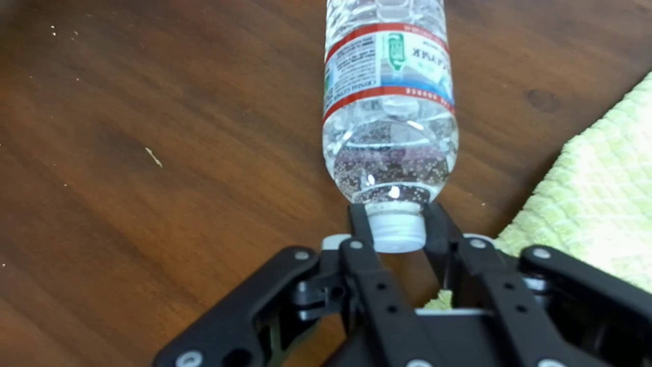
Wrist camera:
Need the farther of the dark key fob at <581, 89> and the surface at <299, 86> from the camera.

I can't see the dark key fob here.

Find the dark brown table. Give the pixel, then the depth in m.

<153, 213>, 0.197 m

